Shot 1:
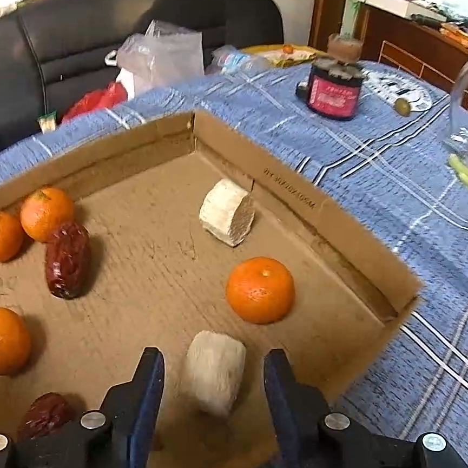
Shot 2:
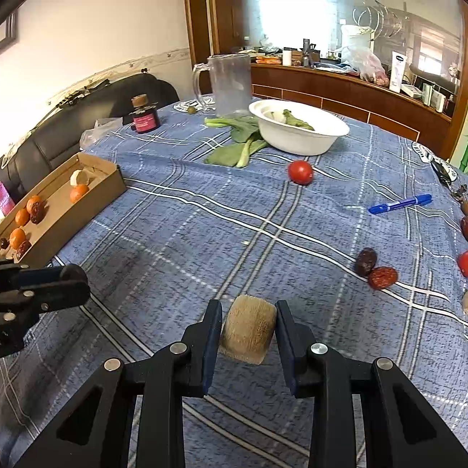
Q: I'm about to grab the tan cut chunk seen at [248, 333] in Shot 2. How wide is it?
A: The tan cut chunk seen at [248, 333] in Shot 2 is approximately 2.5 cm in width.
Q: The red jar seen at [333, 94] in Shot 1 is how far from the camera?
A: The red jar seen at [333, 94] in Shot 1 appears at a camera distance of 28.7 cm.
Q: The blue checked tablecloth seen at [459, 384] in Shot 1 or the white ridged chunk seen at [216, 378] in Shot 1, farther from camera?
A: Of the blue checked tablecloth seen at [459, 384] in Shot 1 and the white ridged chunk seen at [216, 378] in Shot 1, the one with the larger depth is the blue checked tablecloth.
